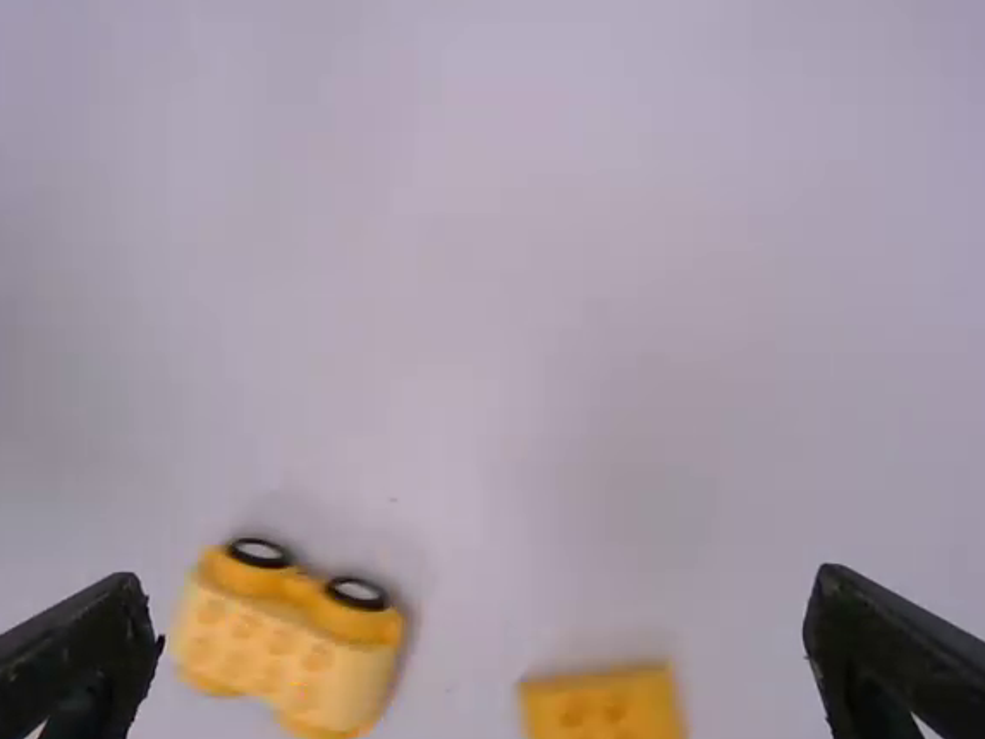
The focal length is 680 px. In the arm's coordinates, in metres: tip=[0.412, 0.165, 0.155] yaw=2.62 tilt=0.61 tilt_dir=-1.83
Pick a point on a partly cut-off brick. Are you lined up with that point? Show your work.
Partly cut-off brick: at (605, 720)
Where the gripper would land, going straight down: (562, 502)
Error right in the picture ≈ 0.014 m
Error up in the picture ≈ -0.079 m
Picture right, in the arm's axes = (cos(yaw), sin(yaw)) = (cos(2.62), sin(2.62)) = (-0.867, 0.498)
Picture up, in the arm's axes = (-sin(yaw), cos(yaw)) = (-0.498, -0.867)
Move = error right × picture right + error up × picture up = 0.014 × (-0.867, 0.498) + (-0.079) × (-0.498, -0.867) = (0.027, 0.075) m
Goal = tip + move = (0.412, 0.165) + (0.027, 0.075) = (0.439, 0.240) m
Length of the move = √(0.027² + 0.075²) = 0.080 m
Lined up (within 0.02 m)? 0.080 ≥ 0.02, so no
